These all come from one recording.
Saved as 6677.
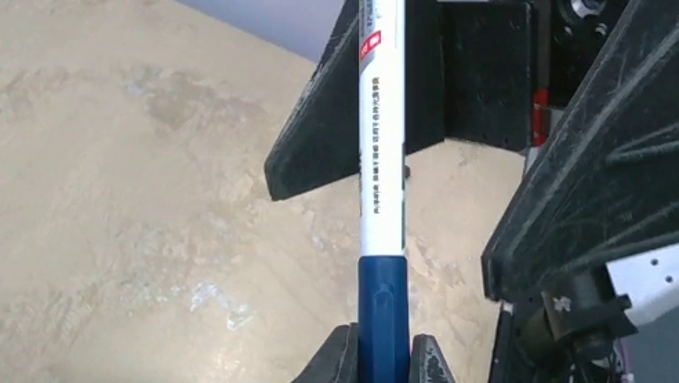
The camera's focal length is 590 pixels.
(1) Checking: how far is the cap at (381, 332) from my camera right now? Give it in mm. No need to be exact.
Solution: 124 millimetres.
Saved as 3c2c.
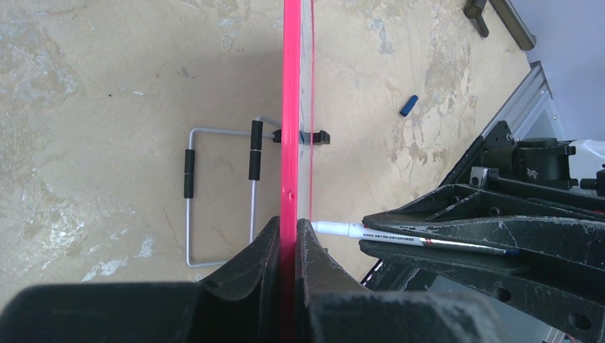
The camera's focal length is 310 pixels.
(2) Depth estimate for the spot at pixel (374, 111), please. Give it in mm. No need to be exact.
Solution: 458 millimetres.
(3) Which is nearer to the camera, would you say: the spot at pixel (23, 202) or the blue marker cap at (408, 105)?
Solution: The spot at pixel (23, 202).
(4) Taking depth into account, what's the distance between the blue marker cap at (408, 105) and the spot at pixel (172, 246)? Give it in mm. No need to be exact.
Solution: 392 millimetres.
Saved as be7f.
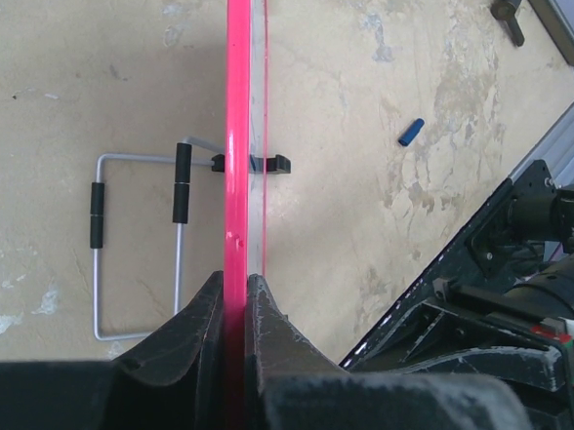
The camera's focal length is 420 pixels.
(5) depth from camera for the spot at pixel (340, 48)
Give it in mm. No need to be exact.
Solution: 452 millimetres.
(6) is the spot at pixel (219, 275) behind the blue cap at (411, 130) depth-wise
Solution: Nope.
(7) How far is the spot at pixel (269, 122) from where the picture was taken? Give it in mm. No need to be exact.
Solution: 410 millimetres.
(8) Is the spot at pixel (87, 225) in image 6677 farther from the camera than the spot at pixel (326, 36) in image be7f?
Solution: Yep.
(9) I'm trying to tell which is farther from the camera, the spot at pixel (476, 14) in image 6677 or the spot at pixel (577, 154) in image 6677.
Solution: The spot at pixel (476, 14) in image 6677.
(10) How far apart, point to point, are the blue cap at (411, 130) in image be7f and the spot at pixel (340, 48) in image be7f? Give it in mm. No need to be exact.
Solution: 129 millimetres.
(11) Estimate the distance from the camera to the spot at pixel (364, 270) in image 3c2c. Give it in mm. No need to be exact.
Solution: 458 millimetres.
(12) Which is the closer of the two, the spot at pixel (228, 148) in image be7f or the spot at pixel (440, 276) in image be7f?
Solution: The spot at pixel (228, 148) in image be7f.
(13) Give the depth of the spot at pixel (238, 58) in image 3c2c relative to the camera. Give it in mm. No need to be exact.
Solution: 358 millimetres.
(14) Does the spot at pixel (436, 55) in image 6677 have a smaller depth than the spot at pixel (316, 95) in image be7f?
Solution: Yep.
